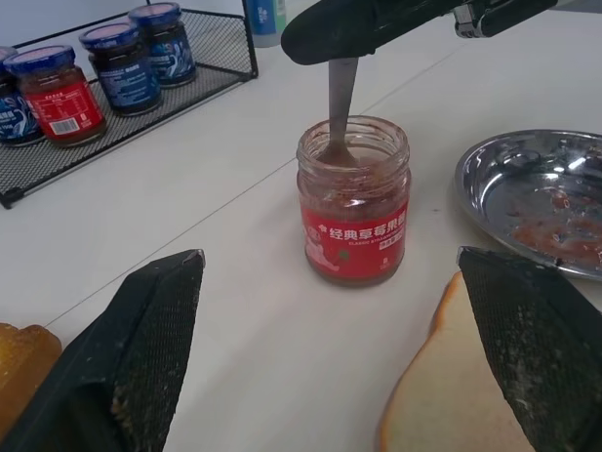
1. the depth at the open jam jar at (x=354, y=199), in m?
0.173 metres.
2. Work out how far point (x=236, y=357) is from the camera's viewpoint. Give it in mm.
193 millimetres.
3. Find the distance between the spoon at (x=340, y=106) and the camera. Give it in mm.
186 millimetres.
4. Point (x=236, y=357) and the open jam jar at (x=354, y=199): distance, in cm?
9.9 centimetres.
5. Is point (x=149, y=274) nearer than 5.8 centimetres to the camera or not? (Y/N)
N.
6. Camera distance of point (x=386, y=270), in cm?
20.9 centimetres.
